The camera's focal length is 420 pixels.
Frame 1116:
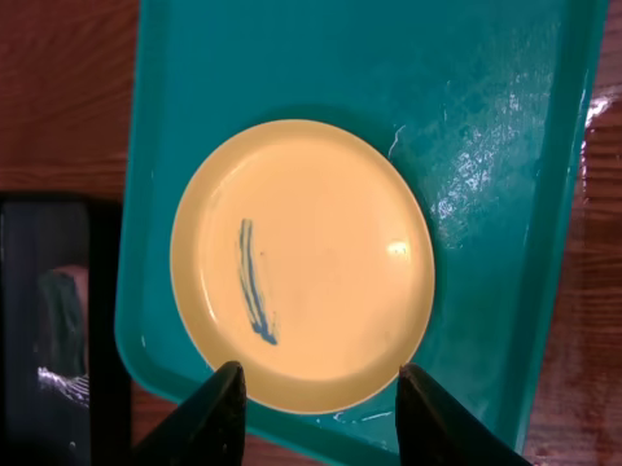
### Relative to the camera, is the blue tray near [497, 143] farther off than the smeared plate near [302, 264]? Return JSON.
{"estimate": false}

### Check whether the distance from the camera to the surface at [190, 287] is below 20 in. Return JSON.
{"estimate": true}

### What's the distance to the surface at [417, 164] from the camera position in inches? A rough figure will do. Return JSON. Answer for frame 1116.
{"estimate_in": 10}

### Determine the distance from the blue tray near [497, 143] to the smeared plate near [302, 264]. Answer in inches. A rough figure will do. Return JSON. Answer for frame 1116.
{"estimate_in": 6}

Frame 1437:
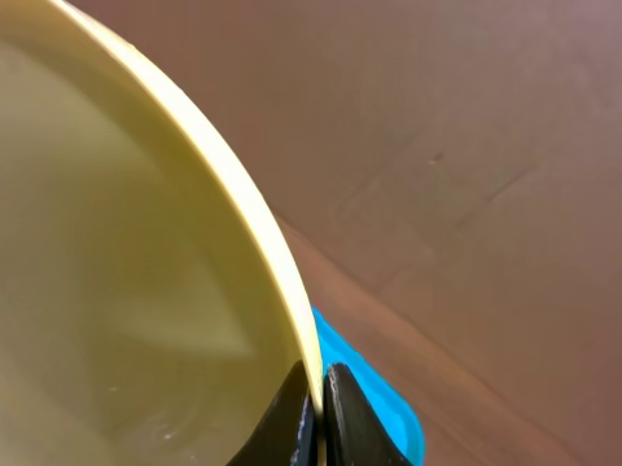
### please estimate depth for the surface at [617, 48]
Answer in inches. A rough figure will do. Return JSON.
{"estimate_in": 18}

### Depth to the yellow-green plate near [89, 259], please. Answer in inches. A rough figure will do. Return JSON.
{"estimate_in": 4}

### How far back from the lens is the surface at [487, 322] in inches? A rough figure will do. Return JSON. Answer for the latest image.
{"estimate_in": 27}

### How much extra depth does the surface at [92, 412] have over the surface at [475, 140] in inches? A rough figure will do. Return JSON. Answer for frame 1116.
{"estimate_in": 3}

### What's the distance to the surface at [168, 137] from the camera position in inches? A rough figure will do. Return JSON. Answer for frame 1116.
{"estimate_in": 13}

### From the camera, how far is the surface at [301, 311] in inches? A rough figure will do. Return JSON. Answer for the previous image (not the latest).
{"estimate_in": 11}

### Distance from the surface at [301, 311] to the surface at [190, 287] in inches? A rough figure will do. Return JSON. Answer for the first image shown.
{"estimate_in": 3}

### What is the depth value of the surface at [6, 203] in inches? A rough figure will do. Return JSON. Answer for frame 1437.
{"estimate_in": 4}

